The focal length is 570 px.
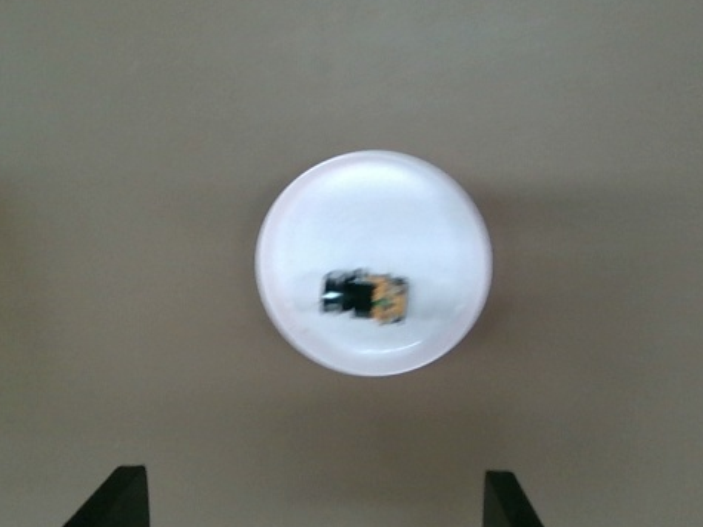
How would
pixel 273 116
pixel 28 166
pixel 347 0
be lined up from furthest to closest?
pixel 28 166 → pixel 273 116 → pixel 347 0

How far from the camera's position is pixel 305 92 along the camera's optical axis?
447mm

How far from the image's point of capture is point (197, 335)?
0.511 metres

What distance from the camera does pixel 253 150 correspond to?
1.521 feet

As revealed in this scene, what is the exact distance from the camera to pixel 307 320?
1.600 feet

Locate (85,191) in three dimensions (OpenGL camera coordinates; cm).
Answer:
(-22.7, 6.1, -49.0)

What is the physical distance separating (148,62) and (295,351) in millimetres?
265

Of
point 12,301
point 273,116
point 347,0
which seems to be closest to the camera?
point 347,0

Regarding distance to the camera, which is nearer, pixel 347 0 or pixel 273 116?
pixel 347 0

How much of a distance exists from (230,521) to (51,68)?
0.440 metres

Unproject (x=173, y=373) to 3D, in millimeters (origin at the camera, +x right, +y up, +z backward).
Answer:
(-163, -101, -523)

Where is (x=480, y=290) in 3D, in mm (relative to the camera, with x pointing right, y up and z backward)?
(102, -22, -454)

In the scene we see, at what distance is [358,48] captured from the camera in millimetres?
434

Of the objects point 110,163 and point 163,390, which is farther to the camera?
point 163,390

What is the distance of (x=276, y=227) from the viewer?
46.6cm

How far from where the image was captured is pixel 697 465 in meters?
0.483

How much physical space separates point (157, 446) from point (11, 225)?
241 mm

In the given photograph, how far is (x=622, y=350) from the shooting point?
46.7 centimetres

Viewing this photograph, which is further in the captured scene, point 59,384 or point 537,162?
point 59,384

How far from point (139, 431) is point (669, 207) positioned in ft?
1.648

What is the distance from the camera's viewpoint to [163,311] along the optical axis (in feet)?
1.671

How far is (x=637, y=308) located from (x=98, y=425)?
49.8 centimetres

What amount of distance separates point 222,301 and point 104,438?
7.63 inches
